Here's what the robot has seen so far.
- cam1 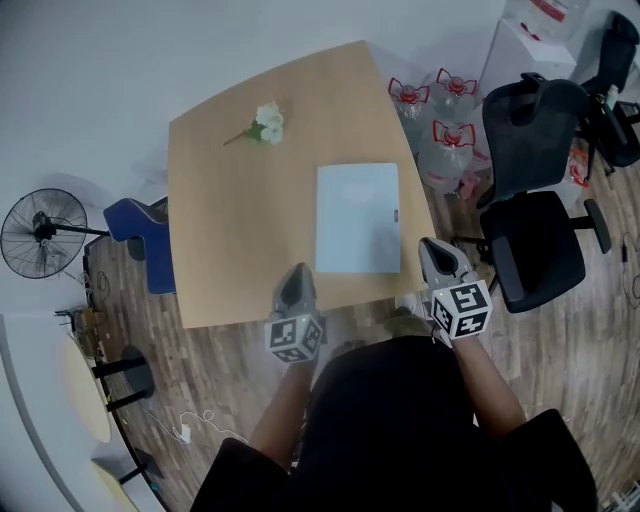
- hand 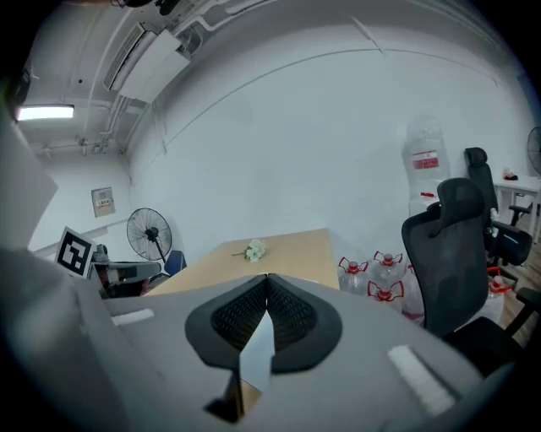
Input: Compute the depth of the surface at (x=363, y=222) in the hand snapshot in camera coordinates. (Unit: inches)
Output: ~30.5 inches.
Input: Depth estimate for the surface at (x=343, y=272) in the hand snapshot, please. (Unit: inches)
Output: ~30.0 inches.
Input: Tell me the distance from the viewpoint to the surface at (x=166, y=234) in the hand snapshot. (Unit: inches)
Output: ~61.6 inches.
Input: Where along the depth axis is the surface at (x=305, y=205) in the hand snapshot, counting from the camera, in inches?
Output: ~35.4 inches.
